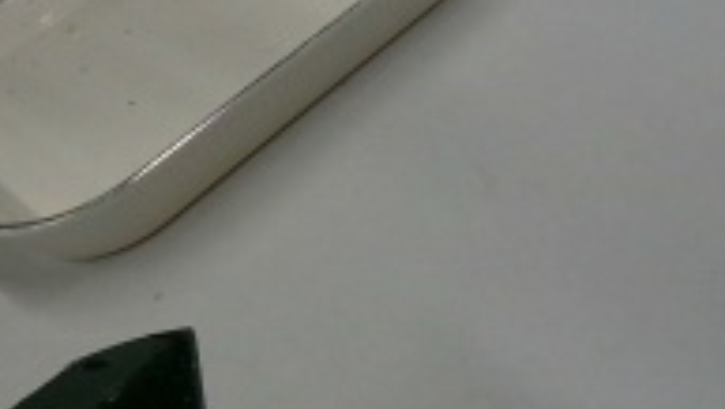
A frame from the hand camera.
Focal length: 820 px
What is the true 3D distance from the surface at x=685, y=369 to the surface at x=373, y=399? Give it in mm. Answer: 55 millimeters
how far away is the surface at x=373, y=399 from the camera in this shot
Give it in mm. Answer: 146 millimeters
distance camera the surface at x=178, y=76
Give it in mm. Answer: 232 millimeters
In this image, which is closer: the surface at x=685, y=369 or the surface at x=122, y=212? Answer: The surface at x=685, y=369
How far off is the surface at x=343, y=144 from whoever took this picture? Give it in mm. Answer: 197 millimeters
